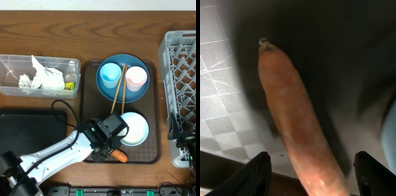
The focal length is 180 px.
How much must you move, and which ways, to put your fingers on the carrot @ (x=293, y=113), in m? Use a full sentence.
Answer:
To land the fingertips on the carrot @ (x=293, y=113), translate the gripper 0.007 metres to the left, 0.030 metres up and 0.001 metres back.
